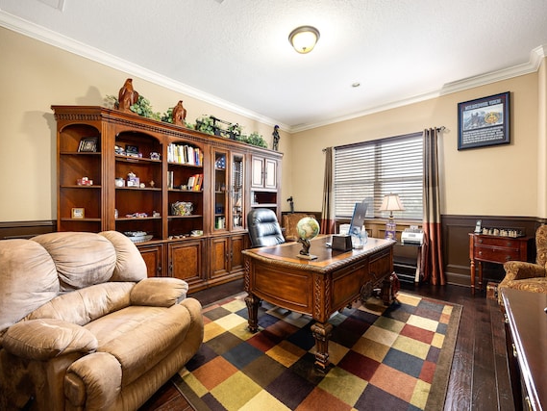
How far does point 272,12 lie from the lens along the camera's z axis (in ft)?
7.20

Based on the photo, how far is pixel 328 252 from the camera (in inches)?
86.7

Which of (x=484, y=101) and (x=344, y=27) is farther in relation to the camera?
(x=484, y=101)

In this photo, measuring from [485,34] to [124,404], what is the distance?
4251mm

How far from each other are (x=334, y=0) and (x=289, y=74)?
126cm

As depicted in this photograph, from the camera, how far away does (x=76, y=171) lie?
2620 millimetres

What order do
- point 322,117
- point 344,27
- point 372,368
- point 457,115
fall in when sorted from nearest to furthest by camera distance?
point 372,368, point 344,27, point 457,115, point 322,117

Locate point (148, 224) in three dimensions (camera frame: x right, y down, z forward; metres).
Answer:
(-1.70, 0.26, 3.21)

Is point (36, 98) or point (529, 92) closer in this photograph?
point (36, 98)

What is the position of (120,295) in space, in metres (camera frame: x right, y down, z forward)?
(-1.18, 0.70, 1.82)

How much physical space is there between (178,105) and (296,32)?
174 cm

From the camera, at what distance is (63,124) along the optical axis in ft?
7.93

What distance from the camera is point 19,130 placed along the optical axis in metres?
2.30

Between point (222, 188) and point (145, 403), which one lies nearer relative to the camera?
point (145, 403)

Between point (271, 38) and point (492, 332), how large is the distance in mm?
3564

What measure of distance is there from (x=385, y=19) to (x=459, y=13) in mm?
642

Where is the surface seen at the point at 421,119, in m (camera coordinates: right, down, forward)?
(2.38, -1.38, 3.94)

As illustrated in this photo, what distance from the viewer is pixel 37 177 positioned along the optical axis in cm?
241

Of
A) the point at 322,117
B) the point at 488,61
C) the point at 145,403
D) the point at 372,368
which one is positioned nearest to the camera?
the point at 145,403

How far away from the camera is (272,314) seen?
261cm

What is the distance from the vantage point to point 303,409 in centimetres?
141

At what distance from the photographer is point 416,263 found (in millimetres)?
3676

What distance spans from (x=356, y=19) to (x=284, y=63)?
3.18ft
